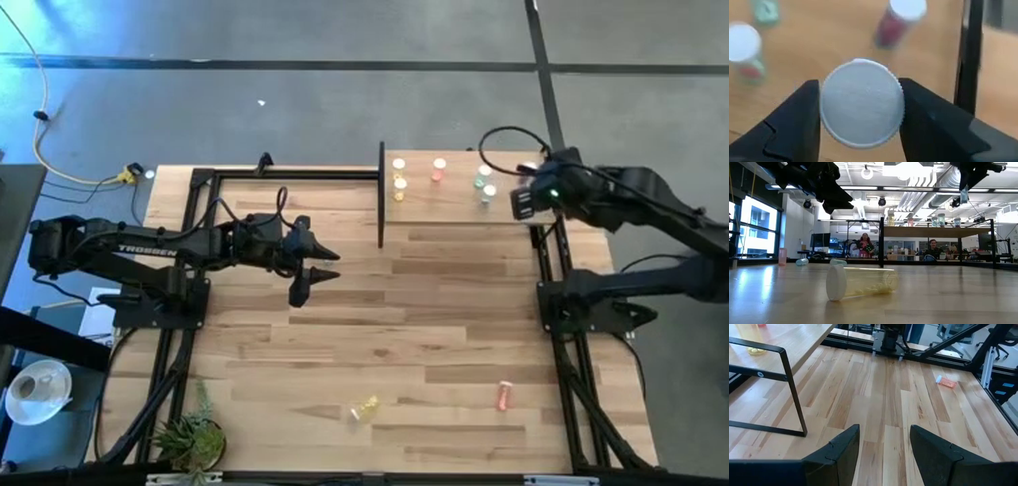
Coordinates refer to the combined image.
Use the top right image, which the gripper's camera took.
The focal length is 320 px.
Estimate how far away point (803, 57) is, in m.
0.26
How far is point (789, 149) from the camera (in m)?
0.06
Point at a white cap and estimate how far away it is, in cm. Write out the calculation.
Pixel: (862, 107)
Endpoints: (862, 58), (862, 148)
Size in the image = 148 - 58 = 90 px
Physical size ~ 2.7 cm
Distance from the camera = focal length * physical size / size in the image = 320 * 2.7 / 90 = 9.6 cm
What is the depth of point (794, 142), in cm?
6.4
